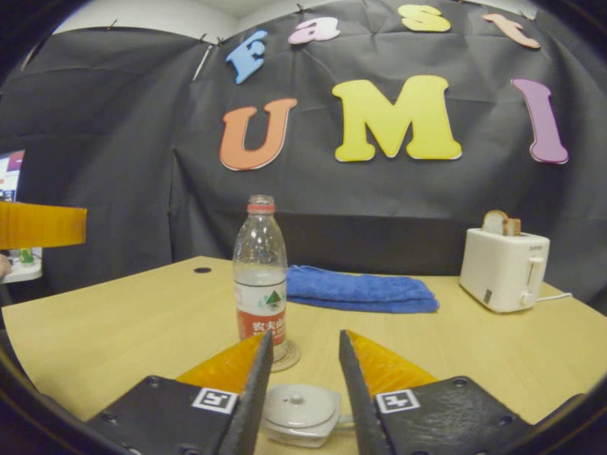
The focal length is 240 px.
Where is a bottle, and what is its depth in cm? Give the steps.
Pixel: (259, 249)
Endpoints: (234, 277), (286, 277)
Size in pixels = 286 − 234 = 52 px
Physical size ≈ 5.7 cm
Distance = focal length × physical size / size in pixels = 240 × 5.7 / 52 = 26.3 cm
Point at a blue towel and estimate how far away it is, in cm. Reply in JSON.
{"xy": [318, 288], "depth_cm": 49.1}
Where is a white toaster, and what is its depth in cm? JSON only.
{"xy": [504, 258], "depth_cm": 31.6}
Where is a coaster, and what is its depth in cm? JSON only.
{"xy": [292, 355], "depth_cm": 28.0}
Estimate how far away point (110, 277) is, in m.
0.72
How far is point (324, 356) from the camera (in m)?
0.28
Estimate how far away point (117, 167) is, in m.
0.71
